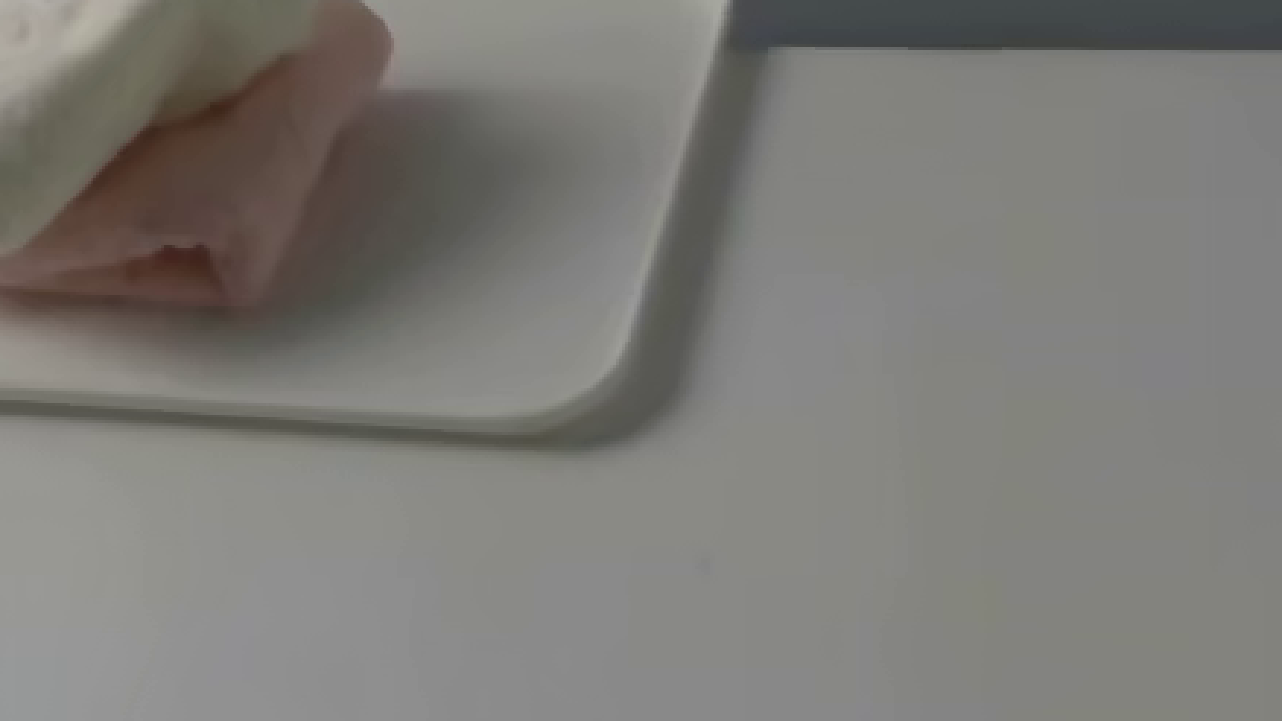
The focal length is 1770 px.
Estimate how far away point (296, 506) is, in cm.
51.1
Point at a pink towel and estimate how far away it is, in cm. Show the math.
Location: (205, 211)
Edge pixels: (145, 135), (261, 300)
Span in the image = √((261 − 145)² + (300 − 135)²) = 202 px
Real span ≈ 6.2 cm
Distance = focal length × real span / span in the image = 1770 × 6.2 / 202 = 54.3 cm
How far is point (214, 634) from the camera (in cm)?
47.9
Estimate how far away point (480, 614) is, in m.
0.48
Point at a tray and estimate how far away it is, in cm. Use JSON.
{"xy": [527, 267], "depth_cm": 58.8}
